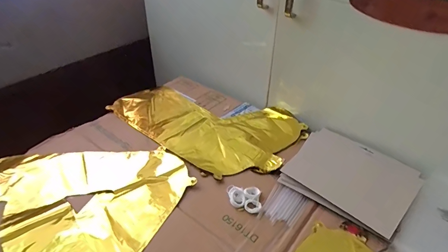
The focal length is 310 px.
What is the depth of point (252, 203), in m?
0.49
